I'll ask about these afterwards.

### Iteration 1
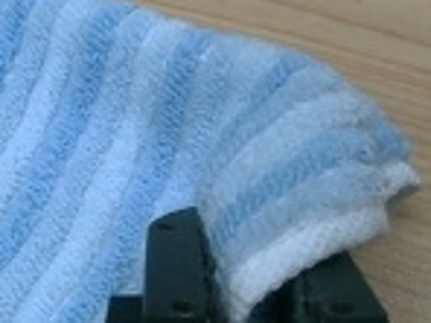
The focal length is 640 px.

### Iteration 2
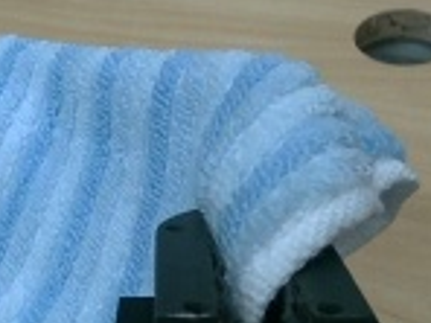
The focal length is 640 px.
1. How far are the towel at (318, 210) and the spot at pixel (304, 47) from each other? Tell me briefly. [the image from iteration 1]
Somewhere around 2.6 inches.
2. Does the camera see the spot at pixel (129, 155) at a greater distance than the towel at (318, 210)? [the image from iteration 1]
Yes
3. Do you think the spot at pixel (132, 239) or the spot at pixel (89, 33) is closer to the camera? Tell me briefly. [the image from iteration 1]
The closer one is the spot at pixel (132, 239).
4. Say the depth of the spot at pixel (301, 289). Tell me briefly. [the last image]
It's 3.2 inches away.
